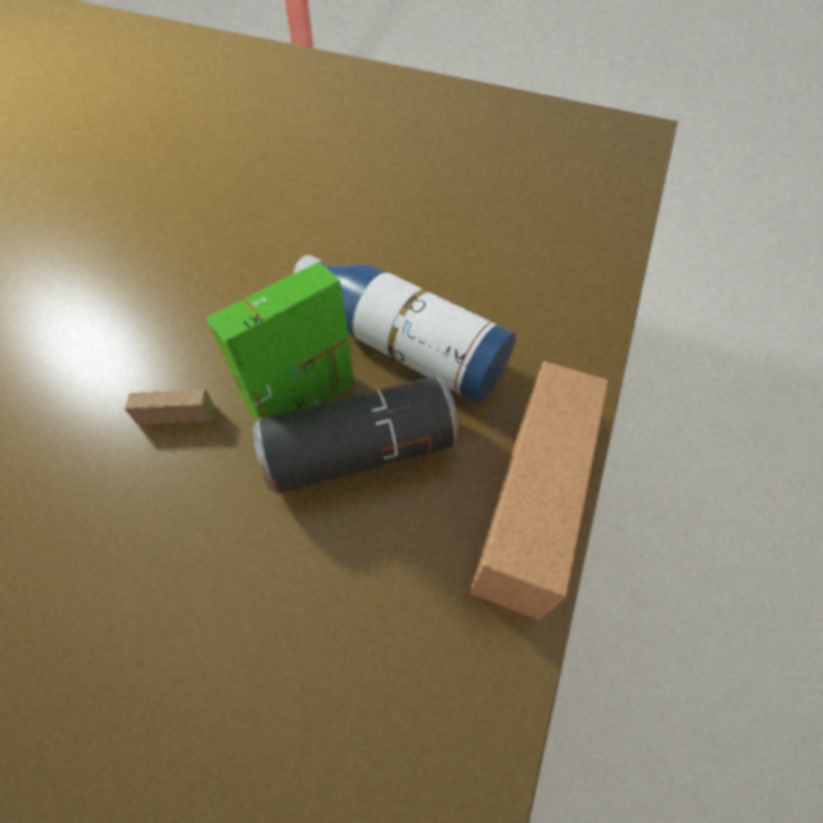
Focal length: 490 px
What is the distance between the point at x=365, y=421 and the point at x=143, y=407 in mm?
171
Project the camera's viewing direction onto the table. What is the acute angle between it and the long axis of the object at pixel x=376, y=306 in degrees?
57
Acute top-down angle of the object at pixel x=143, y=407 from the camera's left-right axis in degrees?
4
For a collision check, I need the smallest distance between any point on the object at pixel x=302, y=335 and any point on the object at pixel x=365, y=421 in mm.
4
